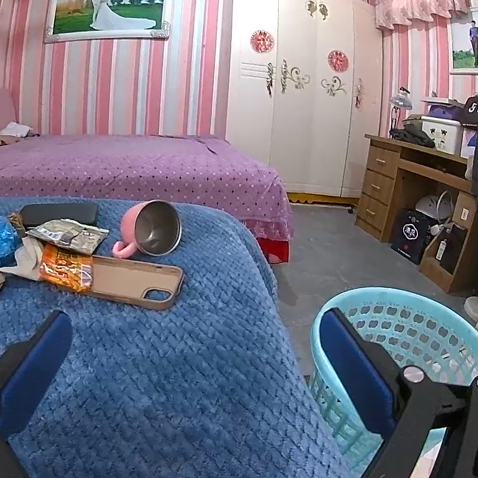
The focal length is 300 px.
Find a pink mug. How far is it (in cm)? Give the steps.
Location: (150, 229)
Edge pixels: (120, 230), (180, 226)
Span in pixels = √((180 - 120)² + (230 - 226)²) = 60 px
Actual span ≈ 8.8 cm
Distance = focal length · actual span / span in pixels = 300 · 8.8 / 60 = 44.0 cm
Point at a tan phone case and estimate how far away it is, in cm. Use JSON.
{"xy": [118, 280], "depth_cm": 35.4}
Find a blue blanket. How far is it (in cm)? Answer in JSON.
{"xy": [178, 421], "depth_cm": 18.4}
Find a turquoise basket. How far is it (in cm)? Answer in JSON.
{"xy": [420, 332], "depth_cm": 32.0}
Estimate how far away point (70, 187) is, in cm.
109.8
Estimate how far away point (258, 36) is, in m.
2.153
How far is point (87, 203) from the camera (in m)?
0.546
